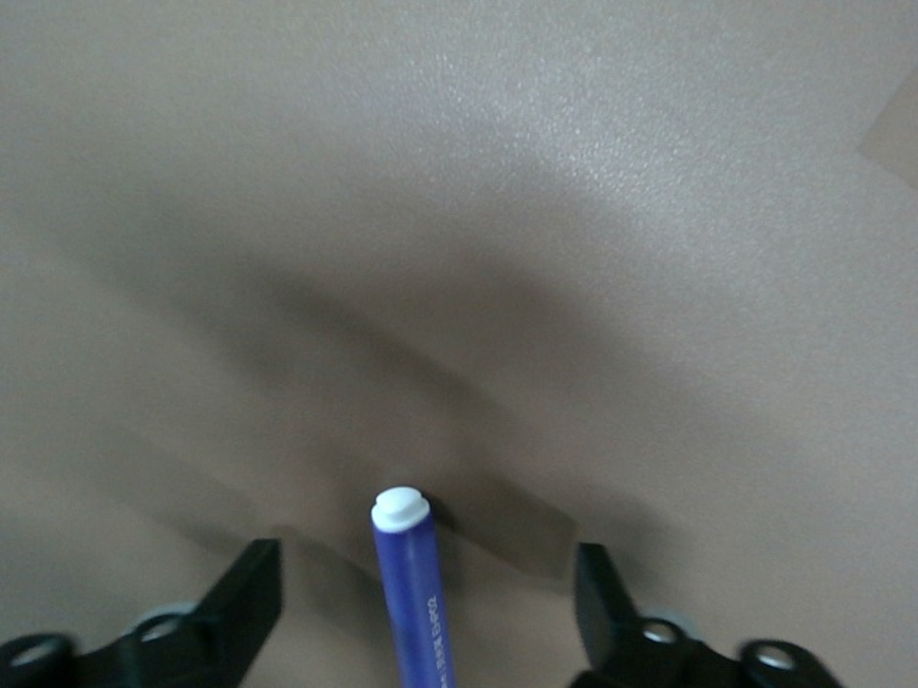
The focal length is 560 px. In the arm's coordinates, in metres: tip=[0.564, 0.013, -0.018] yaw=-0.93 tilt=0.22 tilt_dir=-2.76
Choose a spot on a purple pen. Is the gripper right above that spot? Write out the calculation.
Purple pen: pixel (403, 519)
Going straight down, the gripper lands at: (428, 560)
Offset right in the image ≈ -0.002 m
Offset up in the image ≈ 0.029 m
Image right, in the arm's axes = (cos(yaw), sin(yaw)) = (cos(-0.93), sin(-0.93)) = (0.598, -0.802)
Image up, in the arm's axes = (-sin(yaw), cos(yaw)) = (0.802, 0.598)
Move = offset right × image right + offset up × image up = -0.002 × (0.598, -0.802) + 0.029 × (0.802, 0.598) = (0.022, 0.019) m
Target = tip + move = (0.564, 0.013) + (0.022, 0.019) = (0.586, 0.032) m
Length of the move = √(0.022² + 0.019²) = 0.029 m
Lined up (within 0.02 m)? 0.029 ≥ 0.02, so no
